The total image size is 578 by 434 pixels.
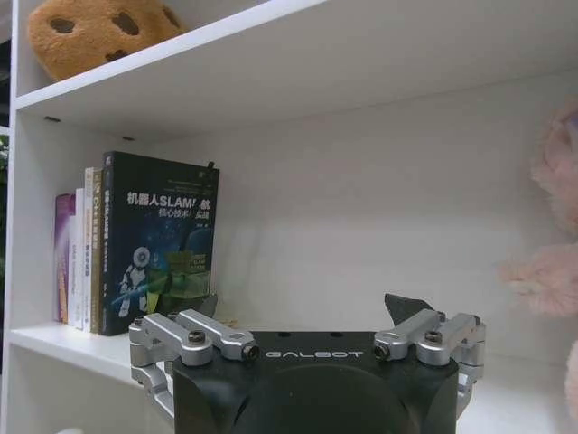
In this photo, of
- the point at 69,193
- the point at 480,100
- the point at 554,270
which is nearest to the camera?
the point at 554,270

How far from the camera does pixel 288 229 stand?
557mm

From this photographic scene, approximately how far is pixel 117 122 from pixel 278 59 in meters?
0.351

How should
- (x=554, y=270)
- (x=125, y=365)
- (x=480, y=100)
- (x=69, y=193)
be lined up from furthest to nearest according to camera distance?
(x=69, y=193)
(x=480, y=100)
(x=125, y=365)
(x=554, y=270)

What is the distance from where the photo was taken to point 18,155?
20.95 inches

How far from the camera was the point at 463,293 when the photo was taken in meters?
0.431

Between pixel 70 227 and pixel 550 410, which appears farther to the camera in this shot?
pixel 70 227

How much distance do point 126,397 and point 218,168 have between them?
477 millimetres

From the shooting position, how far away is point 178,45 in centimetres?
35.4

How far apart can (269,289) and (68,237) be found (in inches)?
12.94

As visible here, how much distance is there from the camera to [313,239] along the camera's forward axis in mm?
535

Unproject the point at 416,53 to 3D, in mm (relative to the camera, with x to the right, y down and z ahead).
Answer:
(132, -166, 351)

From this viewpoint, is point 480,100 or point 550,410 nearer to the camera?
point 550,410

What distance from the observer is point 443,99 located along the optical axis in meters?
0.446

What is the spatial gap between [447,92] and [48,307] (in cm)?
67.0

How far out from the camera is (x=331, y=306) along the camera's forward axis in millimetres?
519

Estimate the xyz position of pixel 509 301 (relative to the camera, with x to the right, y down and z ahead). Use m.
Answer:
(0.260, 0.095, 0.406)

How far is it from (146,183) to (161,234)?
0.266ft

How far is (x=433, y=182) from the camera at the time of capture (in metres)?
0.451

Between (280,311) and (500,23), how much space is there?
45.2cm

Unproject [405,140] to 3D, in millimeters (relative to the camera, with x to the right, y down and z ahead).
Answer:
(161, -105, 469)

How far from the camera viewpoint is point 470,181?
0.430 metres

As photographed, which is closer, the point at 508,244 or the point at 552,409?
the point at 552,409
